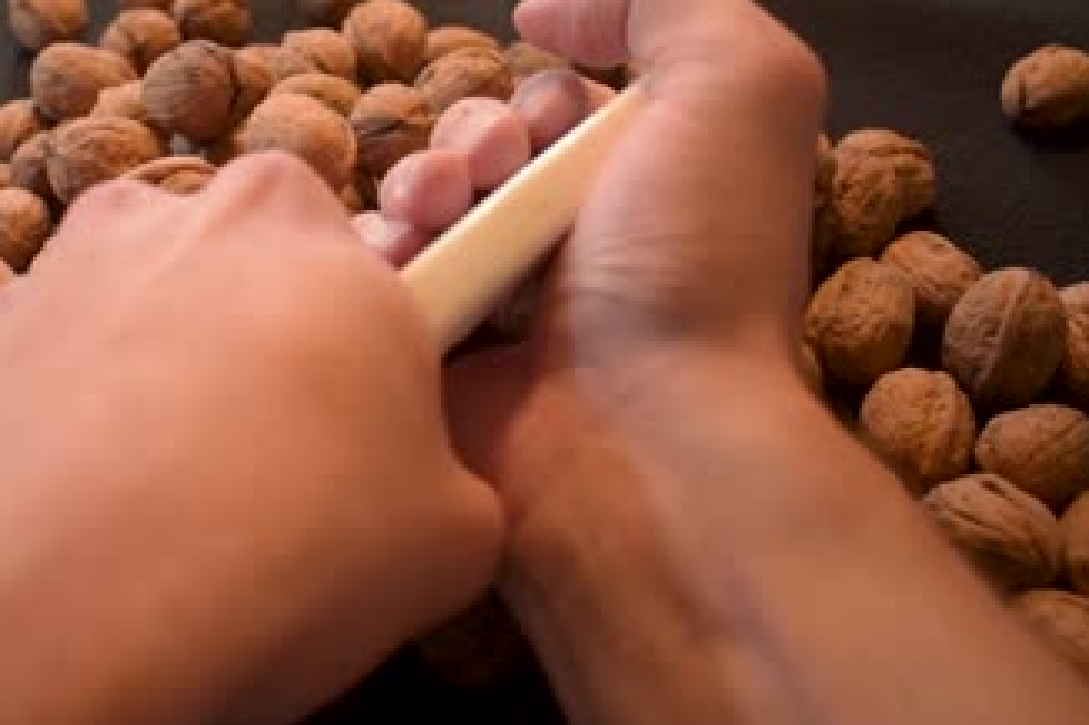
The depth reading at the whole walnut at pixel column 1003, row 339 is 56.2 cm.
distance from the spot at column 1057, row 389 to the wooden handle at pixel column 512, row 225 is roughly 20.4 cm
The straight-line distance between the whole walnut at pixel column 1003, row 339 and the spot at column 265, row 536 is 26.7 cm.
